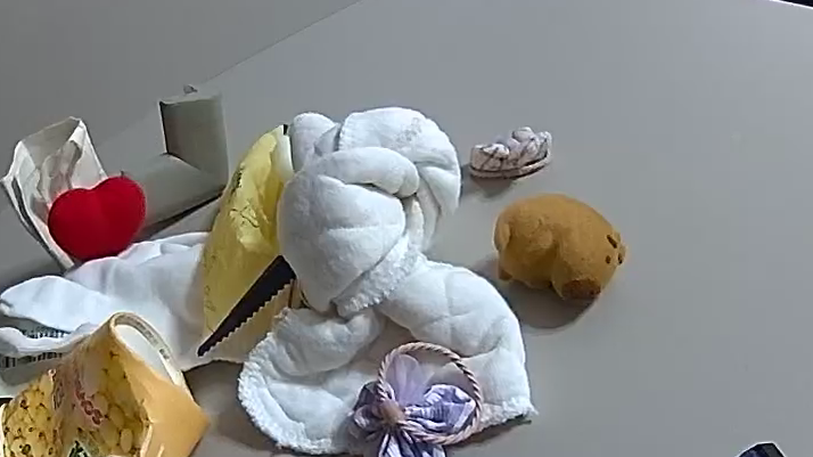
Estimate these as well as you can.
Query: Which image direction, left or right, takes a centred tool away from the yellow snack bag near (118,399)?
a) right
b) left
Result: a)
Query: Which way should the yellow snack bag near (118,399) slide to reach the nearer side edge of the photo, left or right?
a) right
b) left
Result: b)
Query: Would a small pan to the right move the brown plush near (561,244) closer to the edge of the picture?
a) no
b) yes
Result: a)
Query: Which side edge, left or right, would the brown plush near (561,244) leave the frame through if it took the longest horizontal path out?
a) left
b) right
Result: a)
